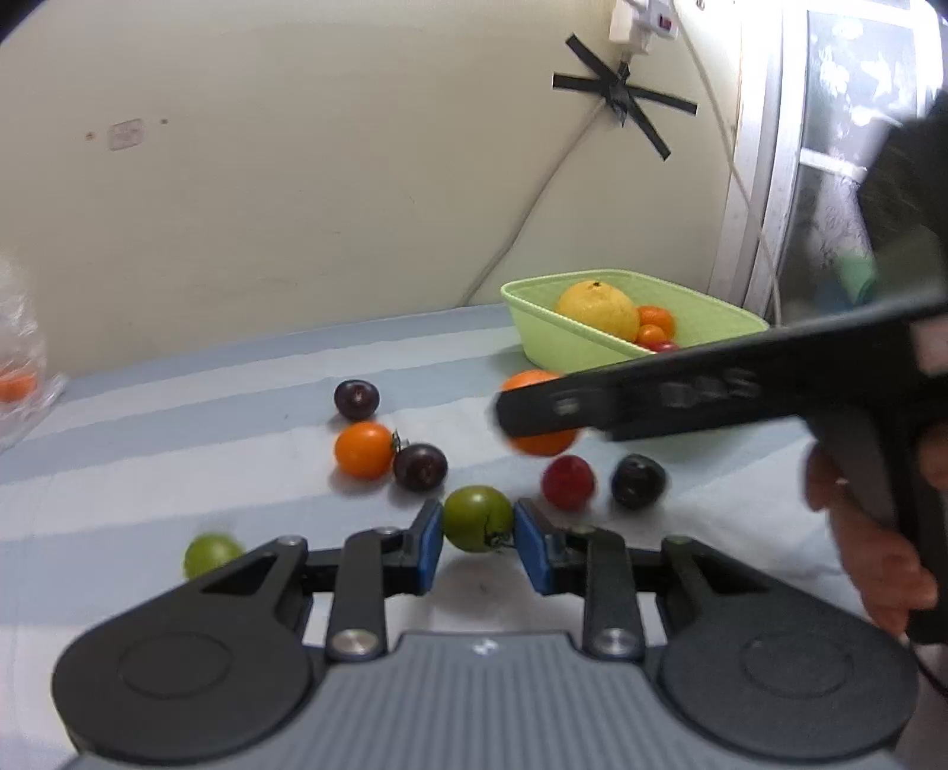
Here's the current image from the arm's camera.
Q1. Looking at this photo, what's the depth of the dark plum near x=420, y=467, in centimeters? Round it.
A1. ~20 cm

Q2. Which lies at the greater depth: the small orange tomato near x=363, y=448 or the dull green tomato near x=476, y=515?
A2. the small orange tomato

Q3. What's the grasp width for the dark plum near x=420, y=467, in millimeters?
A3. ~26 mm

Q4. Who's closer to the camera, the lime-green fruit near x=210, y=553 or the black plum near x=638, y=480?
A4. the lime-green fruit

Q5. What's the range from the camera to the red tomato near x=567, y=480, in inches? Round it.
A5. ~8 in

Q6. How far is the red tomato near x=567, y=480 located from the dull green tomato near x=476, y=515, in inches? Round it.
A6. ~3 in

